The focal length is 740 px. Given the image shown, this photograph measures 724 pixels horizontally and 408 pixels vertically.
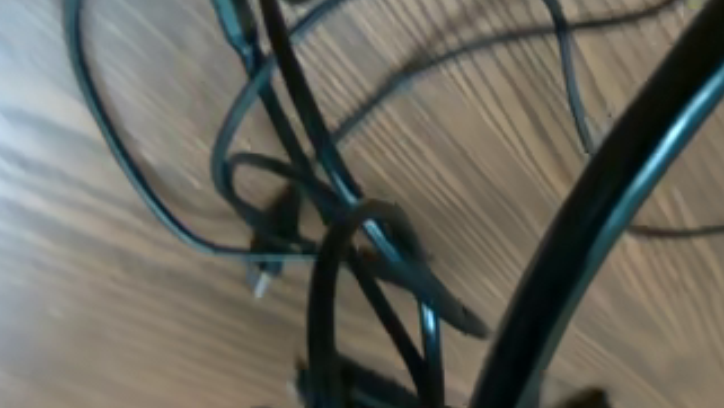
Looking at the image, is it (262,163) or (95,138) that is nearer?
(95,138)

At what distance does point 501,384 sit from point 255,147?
0.236 m

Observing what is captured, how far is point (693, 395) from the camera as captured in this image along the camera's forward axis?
0.507m

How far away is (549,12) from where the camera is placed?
0.297 meters

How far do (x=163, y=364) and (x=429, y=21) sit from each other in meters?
0.198

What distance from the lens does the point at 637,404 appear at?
490 mm

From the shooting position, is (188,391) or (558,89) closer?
(558,89)

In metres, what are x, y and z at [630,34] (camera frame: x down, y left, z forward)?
(-0.074, -0.117, 0.313)

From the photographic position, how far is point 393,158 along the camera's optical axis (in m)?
0.319

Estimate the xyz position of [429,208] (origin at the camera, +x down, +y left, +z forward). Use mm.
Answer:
(2, -32, 340)

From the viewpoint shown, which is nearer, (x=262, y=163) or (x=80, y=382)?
(x=262, y=163)

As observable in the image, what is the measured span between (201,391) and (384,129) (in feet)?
0.534

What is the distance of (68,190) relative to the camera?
0.292m

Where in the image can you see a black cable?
(648,136)

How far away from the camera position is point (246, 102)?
0.288m

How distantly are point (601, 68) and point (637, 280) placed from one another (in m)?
0.149

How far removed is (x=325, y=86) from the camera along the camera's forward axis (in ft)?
0.961

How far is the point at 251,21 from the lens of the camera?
27.1cm
